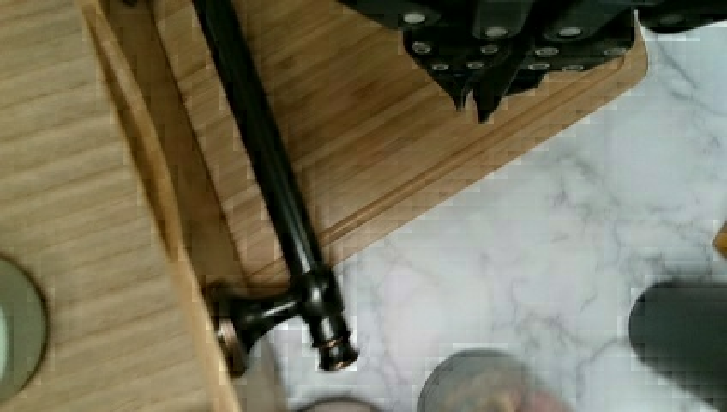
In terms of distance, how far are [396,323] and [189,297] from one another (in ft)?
0.546

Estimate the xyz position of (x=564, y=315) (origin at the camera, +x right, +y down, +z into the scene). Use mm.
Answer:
(140, 83, 385)

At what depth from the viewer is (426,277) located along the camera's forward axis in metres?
0.384

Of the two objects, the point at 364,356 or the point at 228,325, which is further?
the point at 364,356

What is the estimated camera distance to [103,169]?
0.353 metres

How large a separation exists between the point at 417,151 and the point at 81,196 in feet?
0.748

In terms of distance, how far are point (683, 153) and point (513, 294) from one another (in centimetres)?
16.1

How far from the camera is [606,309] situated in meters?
0.385

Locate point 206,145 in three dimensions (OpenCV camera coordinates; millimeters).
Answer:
(-114, -38, 367)

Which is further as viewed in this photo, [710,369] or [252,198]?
[252,198]

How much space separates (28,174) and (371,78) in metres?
0.238

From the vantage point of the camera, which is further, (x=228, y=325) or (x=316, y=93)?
(x=316, y=93)

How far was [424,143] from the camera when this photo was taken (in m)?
0.373

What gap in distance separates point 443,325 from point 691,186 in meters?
0.209

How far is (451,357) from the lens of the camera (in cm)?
38.1

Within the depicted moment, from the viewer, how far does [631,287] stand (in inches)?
15.20

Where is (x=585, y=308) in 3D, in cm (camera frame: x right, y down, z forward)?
(15.5, 7.8, 38.5)

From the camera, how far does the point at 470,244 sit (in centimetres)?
38.5

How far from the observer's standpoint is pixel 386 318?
38.3cm

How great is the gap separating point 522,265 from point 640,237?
0.089 metres

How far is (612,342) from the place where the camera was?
1.263ft
